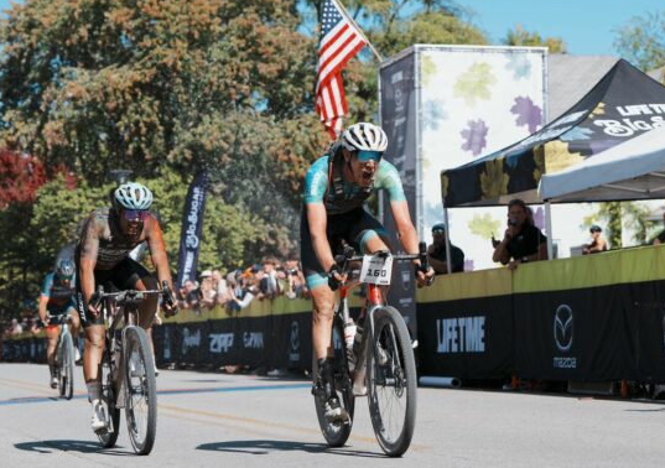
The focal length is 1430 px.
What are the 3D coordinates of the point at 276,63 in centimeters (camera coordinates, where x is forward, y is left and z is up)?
(4848, 189, 578)

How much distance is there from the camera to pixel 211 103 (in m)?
48.7

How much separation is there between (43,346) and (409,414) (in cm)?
4075

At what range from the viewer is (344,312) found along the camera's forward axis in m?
8.89

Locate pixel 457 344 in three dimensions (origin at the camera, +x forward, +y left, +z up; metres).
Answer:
(18.12, -1.59, -1.41)

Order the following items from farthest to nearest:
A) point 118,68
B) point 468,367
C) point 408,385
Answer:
point 118,68, point 468,367, point 408,385

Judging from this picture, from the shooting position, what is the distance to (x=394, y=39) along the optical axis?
55356mm

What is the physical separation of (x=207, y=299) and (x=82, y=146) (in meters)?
18.1

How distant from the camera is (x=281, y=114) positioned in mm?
51390

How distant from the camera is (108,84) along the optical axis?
1768 inches

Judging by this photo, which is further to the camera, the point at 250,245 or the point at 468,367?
the point at 250,245

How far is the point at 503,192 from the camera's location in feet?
61.3

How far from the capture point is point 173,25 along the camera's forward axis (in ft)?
153

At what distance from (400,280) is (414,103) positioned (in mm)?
3954

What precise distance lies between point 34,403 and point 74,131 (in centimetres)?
2898

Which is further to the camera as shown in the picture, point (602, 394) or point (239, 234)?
point (239, 234)

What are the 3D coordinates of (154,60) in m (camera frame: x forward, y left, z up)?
(46.11, 5.76, 5.62)

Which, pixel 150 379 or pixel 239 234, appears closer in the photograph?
pixel 150 379

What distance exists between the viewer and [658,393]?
14307 millimetres

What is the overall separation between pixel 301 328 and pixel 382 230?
14.5 meters

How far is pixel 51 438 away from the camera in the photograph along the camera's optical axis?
11.5 m

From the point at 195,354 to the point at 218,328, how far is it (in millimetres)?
2162

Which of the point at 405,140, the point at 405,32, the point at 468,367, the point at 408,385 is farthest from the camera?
the point at 405,32
